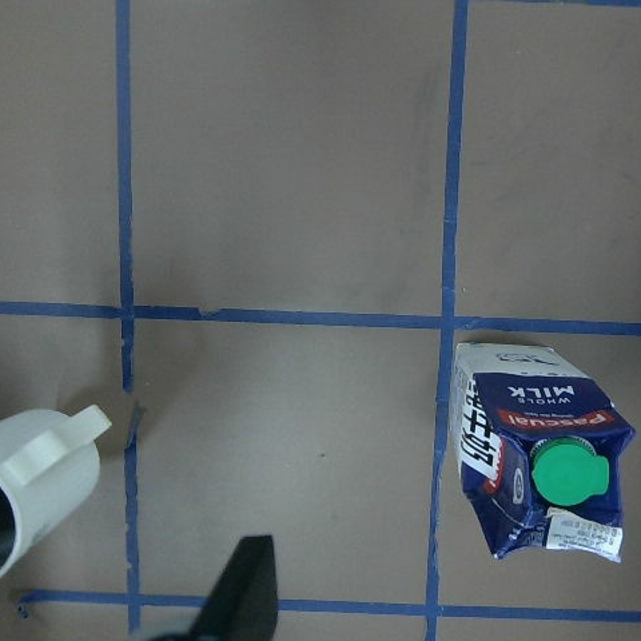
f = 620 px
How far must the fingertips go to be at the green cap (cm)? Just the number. 14.5
